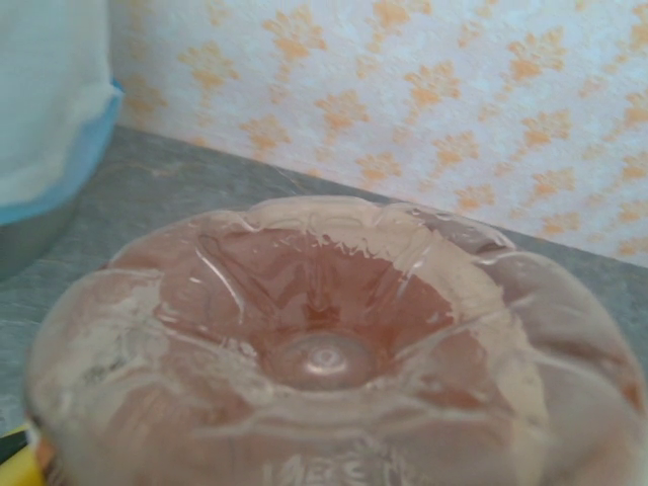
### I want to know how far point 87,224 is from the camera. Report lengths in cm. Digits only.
37.4

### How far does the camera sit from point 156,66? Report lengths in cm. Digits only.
39.6

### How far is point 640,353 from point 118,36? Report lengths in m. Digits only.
0.731

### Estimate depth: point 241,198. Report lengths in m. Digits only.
0.447

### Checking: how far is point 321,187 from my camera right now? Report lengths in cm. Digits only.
49.6

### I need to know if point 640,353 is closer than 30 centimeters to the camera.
No

